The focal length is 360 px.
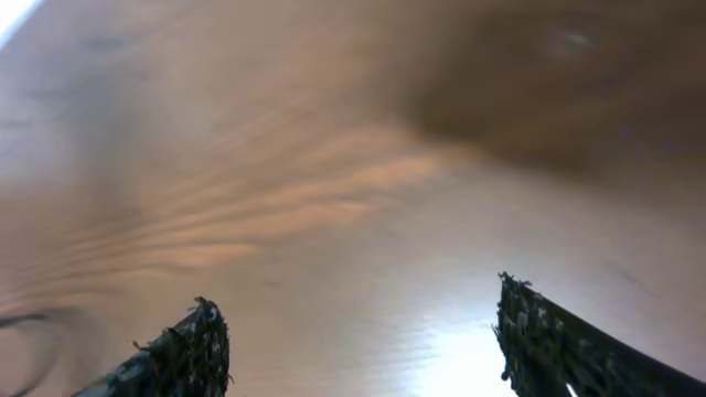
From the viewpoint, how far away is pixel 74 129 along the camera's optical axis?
1.137ft

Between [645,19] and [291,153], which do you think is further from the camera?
[291,153]

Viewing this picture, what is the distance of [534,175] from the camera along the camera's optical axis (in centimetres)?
17.5

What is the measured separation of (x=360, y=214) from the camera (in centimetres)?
21.6

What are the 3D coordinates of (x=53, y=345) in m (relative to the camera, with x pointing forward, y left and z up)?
(0.362, 0.302, -0.152)

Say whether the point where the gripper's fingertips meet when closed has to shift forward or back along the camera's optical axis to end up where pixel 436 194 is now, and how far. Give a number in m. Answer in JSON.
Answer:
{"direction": "forward", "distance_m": 0.101}

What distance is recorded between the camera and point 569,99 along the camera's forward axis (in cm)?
16.8

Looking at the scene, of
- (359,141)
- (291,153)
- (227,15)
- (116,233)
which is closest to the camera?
(359,141)

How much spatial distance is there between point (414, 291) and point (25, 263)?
0.430m

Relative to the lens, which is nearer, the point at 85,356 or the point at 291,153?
the point at 291,153

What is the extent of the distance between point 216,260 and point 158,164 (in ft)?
0.324

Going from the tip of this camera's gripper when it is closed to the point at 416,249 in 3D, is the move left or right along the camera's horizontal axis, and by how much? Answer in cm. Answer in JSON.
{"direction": "right", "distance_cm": 3.8}

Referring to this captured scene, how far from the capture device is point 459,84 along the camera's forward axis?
7.50 inches

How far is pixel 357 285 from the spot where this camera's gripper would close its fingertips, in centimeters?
12.3

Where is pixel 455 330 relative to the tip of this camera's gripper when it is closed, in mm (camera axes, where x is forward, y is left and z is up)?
(97, -57, -37)

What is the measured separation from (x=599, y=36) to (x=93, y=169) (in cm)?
39.8

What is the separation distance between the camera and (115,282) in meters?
0.319

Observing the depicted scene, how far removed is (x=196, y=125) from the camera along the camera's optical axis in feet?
0.902

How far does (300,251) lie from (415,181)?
89mm

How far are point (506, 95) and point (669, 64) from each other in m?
0.064

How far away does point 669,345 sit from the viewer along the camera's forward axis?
15.2cm

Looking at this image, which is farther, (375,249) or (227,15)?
(227,15)

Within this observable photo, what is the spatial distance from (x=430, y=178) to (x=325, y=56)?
103 mm

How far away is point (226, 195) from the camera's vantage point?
0.262 metres

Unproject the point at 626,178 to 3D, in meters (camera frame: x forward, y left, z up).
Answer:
(0.159, -0.124, 0.008)

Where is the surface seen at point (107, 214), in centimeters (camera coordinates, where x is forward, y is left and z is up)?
(32.4, 22.1, -1.6)

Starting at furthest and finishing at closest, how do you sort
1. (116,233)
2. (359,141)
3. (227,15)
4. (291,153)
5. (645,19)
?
(116,233) → (227,15) → (291,153) → (359,141) → (645,19)
